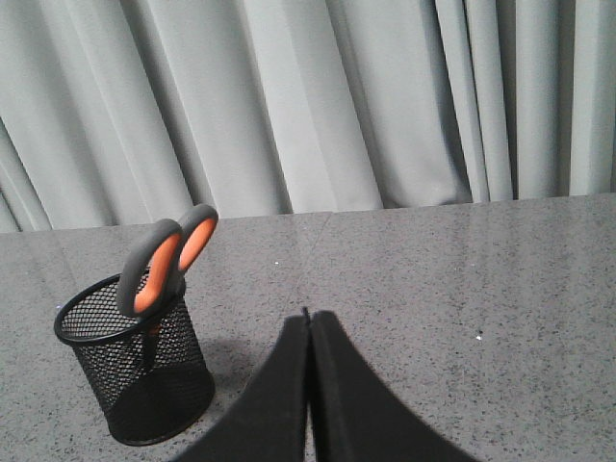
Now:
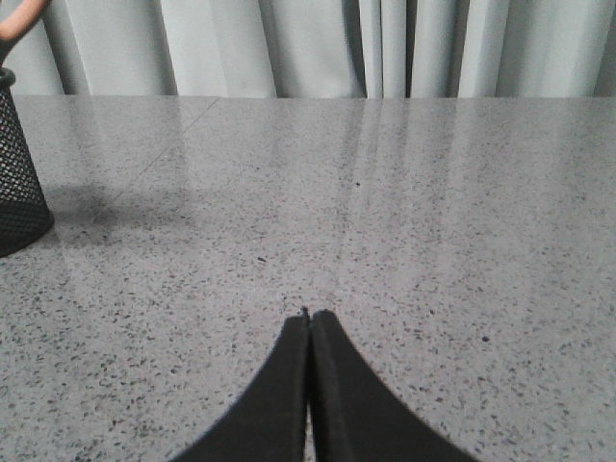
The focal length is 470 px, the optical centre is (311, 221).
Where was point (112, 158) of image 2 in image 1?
[249, 302]
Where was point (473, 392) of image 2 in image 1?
out of view
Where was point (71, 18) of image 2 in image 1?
[202, 160]
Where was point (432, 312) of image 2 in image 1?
out of view
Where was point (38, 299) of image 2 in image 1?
out of view
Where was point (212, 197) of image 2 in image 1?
hidden
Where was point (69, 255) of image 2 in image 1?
hidden
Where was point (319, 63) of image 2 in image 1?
[421, 170]
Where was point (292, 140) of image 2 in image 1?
[406, 268]
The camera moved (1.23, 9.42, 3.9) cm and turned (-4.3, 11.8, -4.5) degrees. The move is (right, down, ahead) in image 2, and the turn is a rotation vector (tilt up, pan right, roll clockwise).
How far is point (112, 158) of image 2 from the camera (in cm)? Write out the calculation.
Match in image 1: (249, 302)
Lens distortion: small
Corrected for the turn = (249, 302) rotated by (4.3, -11.8, 4.5) degrees = (142, 260)
Shift in y = 260 - 158 = 102 px
Pixels from centre = 260 - 221 = 39 px
Depth = (focal length * move down - pixels from centre * move ahead) / shift = (470 * 9.42 - 39 * 3.9) / 102 = (4427.4 - 152.1) / 102 = 4275.3 / 102 = 41.9 cm
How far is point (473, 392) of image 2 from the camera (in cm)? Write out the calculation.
Match in image 1: out of view, so can't triangulate
Depth: about 19.0 cm
